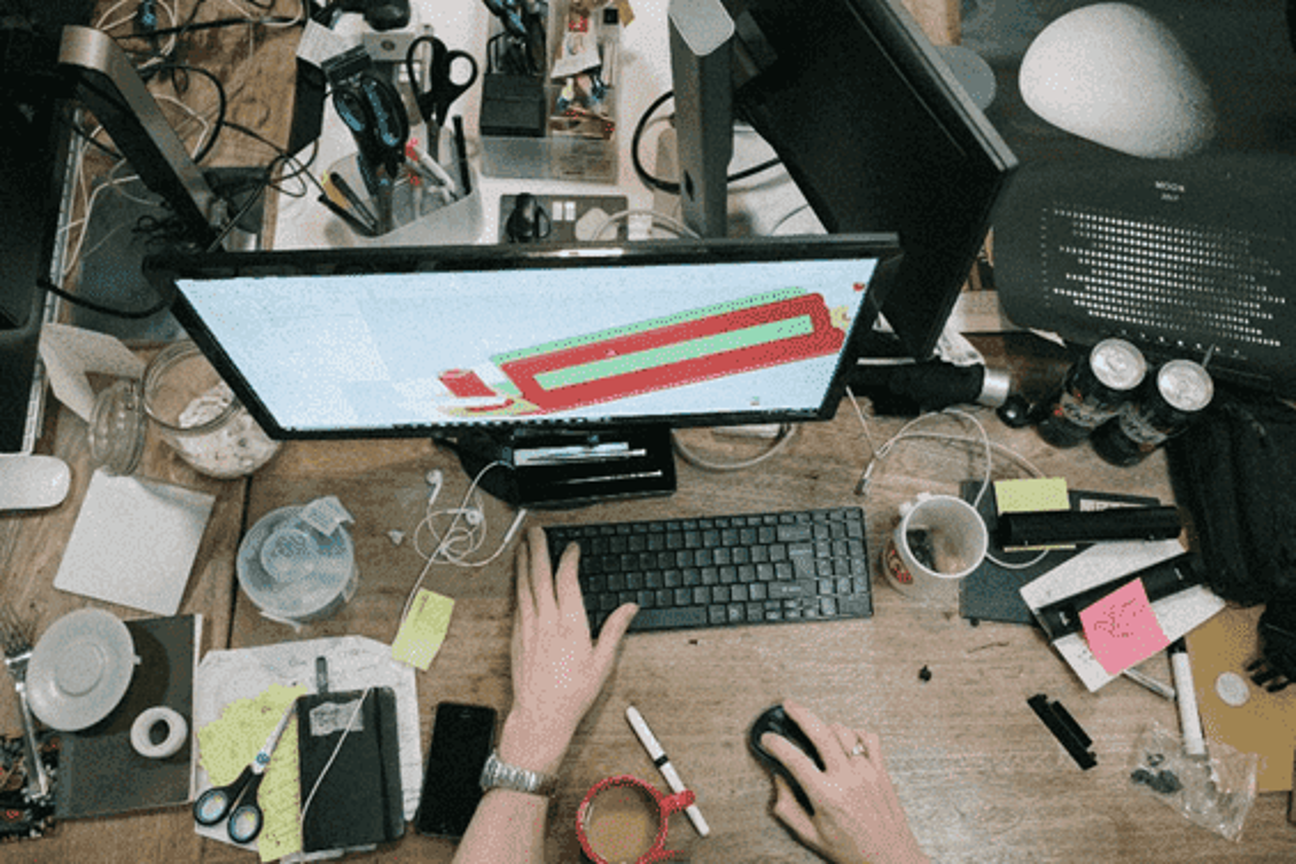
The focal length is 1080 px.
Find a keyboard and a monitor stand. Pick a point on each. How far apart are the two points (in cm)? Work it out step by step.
Keyboard: at (723, 569), depth ≈ 105.5 cm
Monitor stand: at (567, 464), depth ≈ 108.6 cm
Difference in the image plane ≈ 18.5 cm
Depth difference = 108.6 − 105.5 = 3.1 cm
Total distance = √(difference in the image plane² + depth difference²) = √(18.5² + 3.1²) = 18.8 cm
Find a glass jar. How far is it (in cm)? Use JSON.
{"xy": [177, 418], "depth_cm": 107.0}
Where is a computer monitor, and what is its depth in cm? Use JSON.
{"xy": [537, 344], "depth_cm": 88.9}
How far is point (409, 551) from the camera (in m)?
1.069
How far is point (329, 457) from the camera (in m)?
1.097
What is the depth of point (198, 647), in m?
1.022
